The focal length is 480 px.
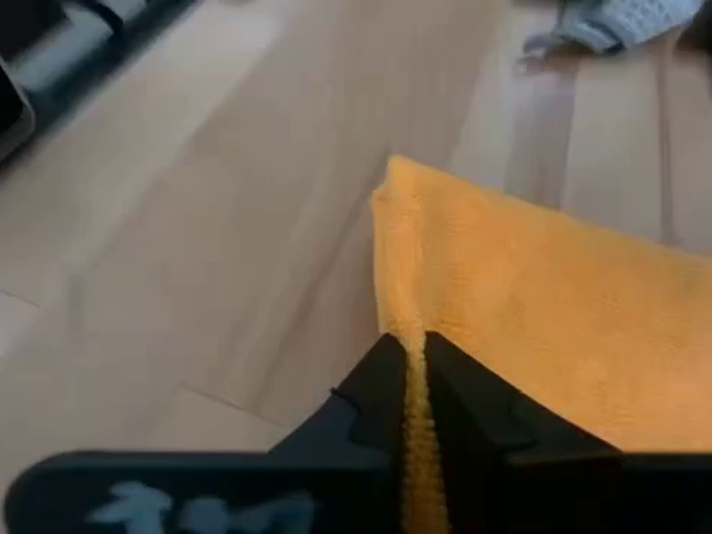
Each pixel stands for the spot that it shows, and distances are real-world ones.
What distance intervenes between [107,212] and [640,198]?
0.201m

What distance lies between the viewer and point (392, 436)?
2.43 inches

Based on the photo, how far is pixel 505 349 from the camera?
148 millimetres

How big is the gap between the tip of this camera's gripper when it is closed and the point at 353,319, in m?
0.041

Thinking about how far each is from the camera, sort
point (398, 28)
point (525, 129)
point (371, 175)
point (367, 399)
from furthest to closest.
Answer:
point (398, 28) > point (525, 129) > point (371, 175) > point (367, 399)

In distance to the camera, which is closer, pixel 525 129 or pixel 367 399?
pixel 367 399

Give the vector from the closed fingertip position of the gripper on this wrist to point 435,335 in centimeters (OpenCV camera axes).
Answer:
(0.5, -0.4, -0.6)

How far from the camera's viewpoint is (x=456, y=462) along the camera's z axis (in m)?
0.076

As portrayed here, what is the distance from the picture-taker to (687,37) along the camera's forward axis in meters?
0.136

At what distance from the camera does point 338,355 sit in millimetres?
141

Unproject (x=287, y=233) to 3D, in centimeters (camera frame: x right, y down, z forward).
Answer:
(-2.3, -1.1, 16.2)

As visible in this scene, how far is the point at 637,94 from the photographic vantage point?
235mm

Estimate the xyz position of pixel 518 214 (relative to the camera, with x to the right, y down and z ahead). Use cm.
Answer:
(5.9, -1.9, 17.5)

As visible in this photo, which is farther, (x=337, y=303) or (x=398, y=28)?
(x=398, y=28)

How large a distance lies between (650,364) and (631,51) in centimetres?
18.9

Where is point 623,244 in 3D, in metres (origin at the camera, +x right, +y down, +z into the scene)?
(0.098, -0.008, 0.174)

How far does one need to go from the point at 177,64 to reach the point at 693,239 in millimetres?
220

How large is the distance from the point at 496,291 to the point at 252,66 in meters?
0.140

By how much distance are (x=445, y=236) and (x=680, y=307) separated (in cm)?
8.5

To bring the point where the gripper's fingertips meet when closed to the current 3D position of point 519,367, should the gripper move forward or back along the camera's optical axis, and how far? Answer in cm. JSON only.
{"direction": "forward", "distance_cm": 3.7}

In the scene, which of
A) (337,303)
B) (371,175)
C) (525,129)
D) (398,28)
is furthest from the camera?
(398,28)

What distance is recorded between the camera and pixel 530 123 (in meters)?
0.211

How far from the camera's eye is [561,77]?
0.233m

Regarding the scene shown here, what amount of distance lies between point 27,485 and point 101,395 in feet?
0.333

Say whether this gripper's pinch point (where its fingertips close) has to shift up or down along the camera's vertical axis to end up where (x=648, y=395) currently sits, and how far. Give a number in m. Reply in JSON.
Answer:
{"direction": "down", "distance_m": 0.021}

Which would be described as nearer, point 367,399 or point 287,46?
point 367,399

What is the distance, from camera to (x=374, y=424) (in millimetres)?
64
